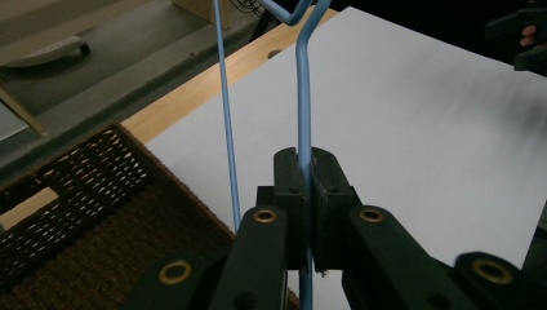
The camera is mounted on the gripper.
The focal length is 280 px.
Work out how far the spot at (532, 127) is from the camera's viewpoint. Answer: Around 45.3 cm.
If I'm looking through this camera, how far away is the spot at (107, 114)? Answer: About 136.3 cm from the camera.
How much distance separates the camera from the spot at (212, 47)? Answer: Somewhere near 162.6 cm.
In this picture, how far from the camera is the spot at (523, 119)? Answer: Around 46.3 cm.
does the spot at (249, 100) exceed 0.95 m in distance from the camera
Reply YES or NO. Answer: NO
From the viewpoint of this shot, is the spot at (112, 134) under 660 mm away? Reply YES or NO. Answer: YES
